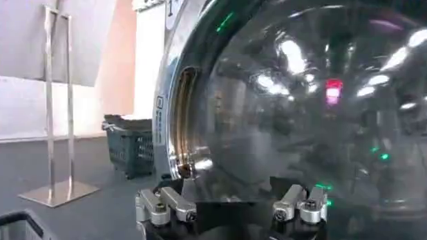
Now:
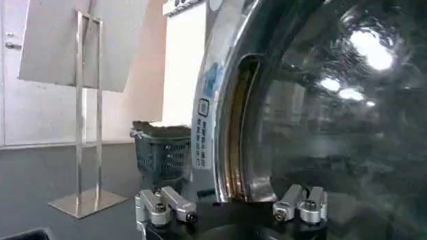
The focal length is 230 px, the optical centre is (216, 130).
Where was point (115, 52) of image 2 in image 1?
[85, 48]
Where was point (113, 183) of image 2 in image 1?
[86, 175]
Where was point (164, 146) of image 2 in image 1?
[135, 139]
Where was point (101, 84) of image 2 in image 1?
[72, 78]
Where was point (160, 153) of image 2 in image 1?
[132, 145]
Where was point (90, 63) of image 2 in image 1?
[59, 58]
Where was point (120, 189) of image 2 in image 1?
[93, 180]
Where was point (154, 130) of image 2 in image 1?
[126, 123]
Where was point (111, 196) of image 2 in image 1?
[84, 186]
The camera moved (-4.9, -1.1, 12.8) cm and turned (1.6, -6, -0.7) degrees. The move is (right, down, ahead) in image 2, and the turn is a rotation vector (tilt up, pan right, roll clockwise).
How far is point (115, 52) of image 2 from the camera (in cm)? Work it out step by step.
Match in image 1: (85, 48)
Lens distortion: small
Without the rotation = (85, 48) rotated by (-1.6, 6, 0.7) degrees = (117, 58)
Shift in y = 58 - 52 = 6 px, too small to triangulate
Depth ≈ 136.3 cm
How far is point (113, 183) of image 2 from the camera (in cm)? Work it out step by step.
Match in image 1: (86, 175)
Lens distortion: small
Without the rotation = (86, 175) rotated by (-1.6, 6, 0.7) degrees = (115, 178)
Shift in y = 178 - 183 = -5 px, too small to triangulate
Depth ≈ 162.6 cm
